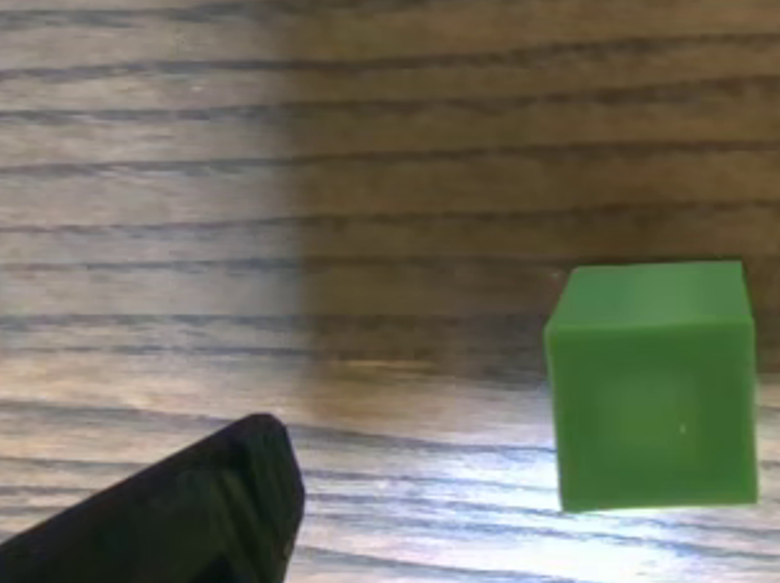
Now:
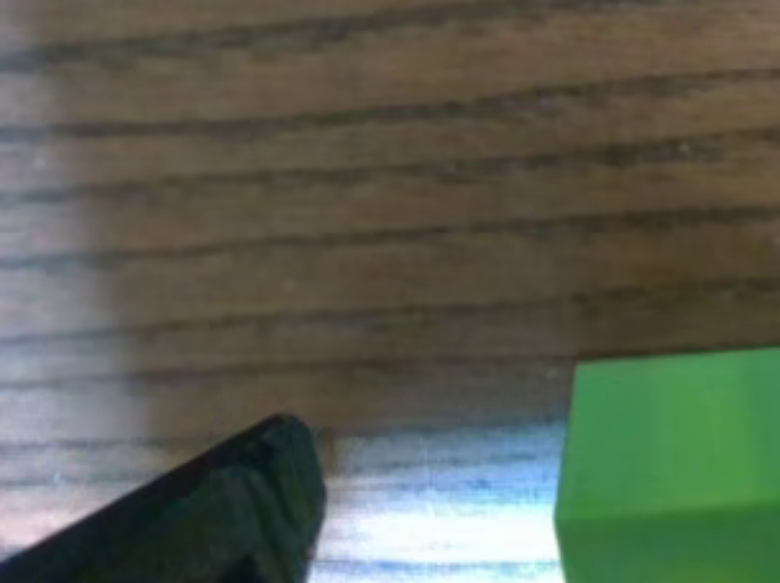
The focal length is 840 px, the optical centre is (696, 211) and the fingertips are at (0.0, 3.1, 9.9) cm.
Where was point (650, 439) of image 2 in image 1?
[619, 297]
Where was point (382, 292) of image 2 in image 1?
[429, 201]
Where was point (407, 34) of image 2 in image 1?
[464, 2]
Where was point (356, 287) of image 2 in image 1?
[410, 196]
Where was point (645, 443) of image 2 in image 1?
[615, 299]
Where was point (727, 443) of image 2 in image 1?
[681, 298]
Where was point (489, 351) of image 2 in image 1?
[507, 254]
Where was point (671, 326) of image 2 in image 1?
[648, 239]
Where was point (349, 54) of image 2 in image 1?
[421, 15]
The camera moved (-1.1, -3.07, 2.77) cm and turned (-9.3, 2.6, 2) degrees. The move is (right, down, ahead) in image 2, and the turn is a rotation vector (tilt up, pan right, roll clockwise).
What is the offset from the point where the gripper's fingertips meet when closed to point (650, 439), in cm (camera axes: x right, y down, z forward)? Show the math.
Match in image 1: (619, 297)
Lens distortion: small
With the camera's turn undone = (619, 297) rotated by (9.3, -2.6, -2) degrees = (581, 164)
Parallax in y = 164 − 439 = -275 px
Pixels from centre = 164 − 211 = -47 px
Depth = (focal length × move down − pixels from centre × move ahead) / parallax = (840 × (-3.07) − (-47) × 2.77) / (-275) = (-2578.8 − (-130.19)) / (-275) = -2448.61 / (-275) = 8.9 cm
Right of the camera = (x − centre x) × depth / focal length = (650 − 696) × 8.9 / 840 = -0.5 cm
Down from the camera = (y − centre y) × depth / focal length = (439 − 211) × 8.9 / 840 = 2.4 cm
Offset = (right, down, depth) − fingertips = (-0.5, 2.4, 8.9) − (0.0, 3.1, 9.9) = (-0.5, -0.7, -1.0) cm
Would the fingertips close on that exact spot? maybe
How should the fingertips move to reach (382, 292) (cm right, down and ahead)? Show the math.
Match in image 1: (429, 201)
Lens distortion: small
With the camera's turn undone = (429, 201) rotated by (9.3, -2.6, -2) degrees = (379, 72)
Parallax in y = 72 − 292 = -220 px
Pixels from centre = 72 − 211 = -139 px
Depth = (focal length × move down − pixels from centre × move ahead) / parallax = (840 × (-3.07) − (-139) × 2.77) / (-220) = (-2578.8 − (-385.03)) / (-220) = -2193.77 / (-220) = 10.0 cm
Right of the camera = (x − centre x) × depth / focal length = (382 − 696) × 10.0 / 840 = -3.7 cm
Down from the camera = (y − centre y) × depth / focal length = (292 − 211) × 10.0 / 840 = 1.0 cm
Offset = (right, down, depth) − fingertips = (-3.7, 1.0, 10.0) − (0.0, 3.1, 9.9) = (-3.7, -2.1, 0.1) cm
Would the fingertips close on that exact spot? maybe
